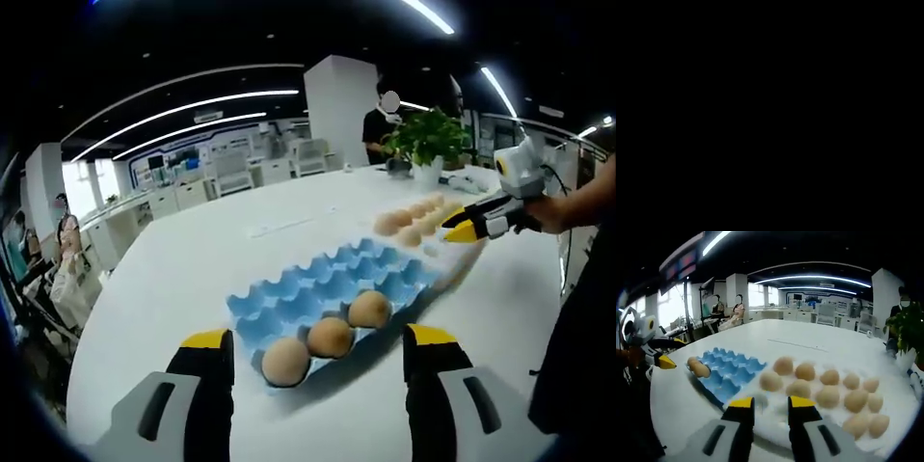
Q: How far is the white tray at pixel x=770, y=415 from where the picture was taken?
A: 0.12 m
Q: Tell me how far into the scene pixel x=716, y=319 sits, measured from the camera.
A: 1.99 m
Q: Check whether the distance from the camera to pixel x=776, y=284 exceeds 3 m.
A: Yes
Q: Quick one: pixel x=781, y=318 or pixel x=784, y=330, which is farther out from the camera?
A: Pixel x=781, y=318
